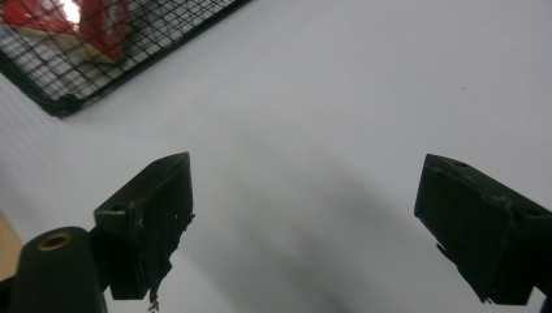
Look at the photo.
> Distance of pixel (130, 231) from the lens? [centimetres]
6 centimetres
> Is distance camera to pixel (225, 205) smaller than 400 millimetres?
yes
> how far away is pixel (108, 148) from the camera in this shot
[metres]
0.21 metres
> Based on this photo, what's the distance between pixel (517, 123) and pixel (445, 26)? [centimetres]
12 centimetres
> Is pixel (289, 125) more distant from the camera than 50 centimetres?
no
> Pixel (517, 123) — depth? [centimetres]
21 centimetres
